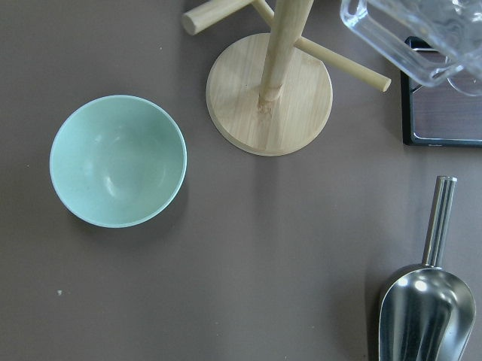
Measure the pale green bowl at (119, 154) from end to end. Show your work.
Real size ≈ 13.3 cm
Edge pixels: (50, 161), (186, 161)
Size in pixels = 186 - 50 = 136 px
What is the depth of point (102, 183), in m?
0.38
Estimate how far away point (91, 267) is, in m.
0.39
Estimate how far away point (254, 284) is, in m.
0.39
